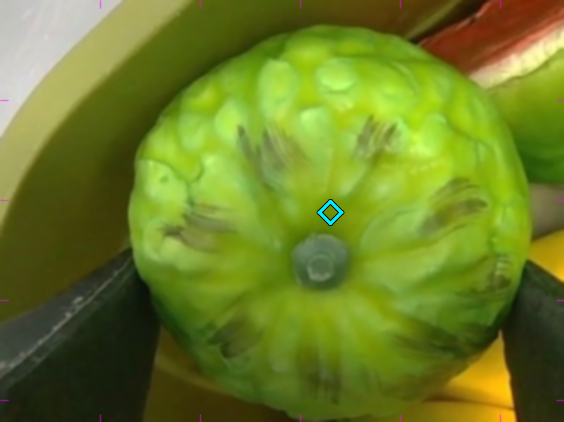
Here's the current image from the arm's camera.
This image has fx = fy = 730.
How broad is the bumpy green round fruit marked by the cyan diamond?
68 millimetres
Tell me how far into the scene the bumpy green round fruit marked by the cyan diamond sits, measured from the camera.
115 millimetres
